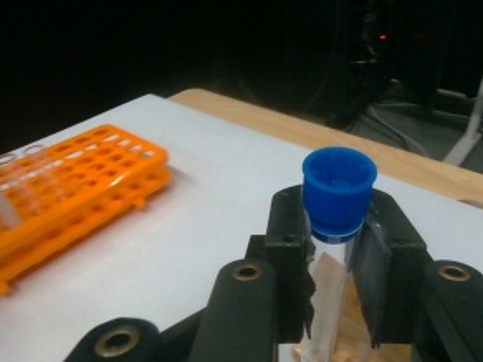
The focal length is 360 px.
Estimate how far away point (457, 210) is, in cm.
37.5
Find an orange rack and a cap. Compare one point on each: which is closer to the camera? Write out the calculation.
Orange rack: at (96, 177), depth: about 35.3 cm
Cap: at (339, 169), depth: about 7.1 cm
Depths: 7.1 < 35.3
Closer to the camera: cap
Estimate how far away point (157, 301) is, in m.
0.30
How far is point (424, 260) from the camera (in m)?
0.07
